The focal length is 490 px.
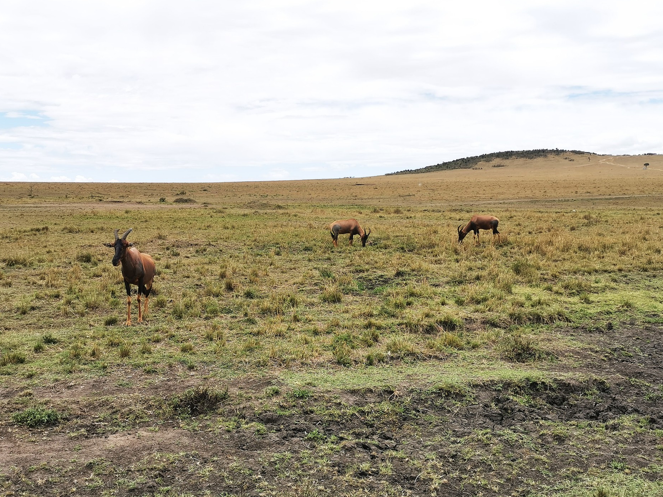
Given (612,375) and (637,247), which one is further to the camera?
(637,247)

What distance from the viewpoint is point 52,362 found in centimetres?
785

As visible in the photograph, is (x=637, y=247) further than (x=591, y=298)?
Yes

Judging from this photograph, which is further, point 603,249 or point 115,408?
point 603,249

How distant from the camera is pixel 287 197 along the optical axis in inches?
2639

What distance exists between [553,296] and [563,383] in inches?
195

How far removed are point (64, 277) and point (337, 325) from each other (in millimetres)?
8972

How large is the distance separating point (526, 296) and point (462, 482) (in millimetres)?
7519

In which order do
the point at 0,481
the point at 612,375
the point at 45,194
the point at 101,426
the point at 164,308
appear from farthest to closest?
the point at 45,194 > the point at 164,308 > the point at 612,375 > the point at 101,426 > the point at 0,481

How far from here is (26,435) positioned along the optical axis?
577cm

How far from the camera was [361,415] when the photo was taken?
6.17 metres

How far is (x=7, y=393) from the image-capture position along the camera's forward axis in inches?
266

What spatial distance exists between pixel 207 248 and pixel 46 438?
13.5m

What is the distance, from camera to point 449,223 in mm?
27345

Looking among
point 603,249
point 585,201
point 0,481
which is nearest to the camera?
point 0,481

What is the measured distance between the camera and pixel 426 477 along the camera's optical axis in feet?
16.3

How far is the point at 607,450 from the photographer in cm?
543

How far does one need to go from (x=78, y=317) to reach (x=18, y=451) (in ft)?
17.9

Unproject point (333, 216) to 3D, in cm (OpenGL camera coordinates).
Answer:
(17, 215, -3313)

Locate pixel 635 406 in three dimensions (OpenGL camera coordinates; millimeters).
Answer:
(3927, -2048, -6419)

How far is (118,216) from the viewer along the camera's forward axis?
32240mm

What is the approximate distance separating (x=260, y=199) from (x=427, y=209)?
2695cm

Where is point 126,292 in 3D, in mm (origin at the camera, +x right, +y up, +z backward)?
(-5011, -1079, -11981)
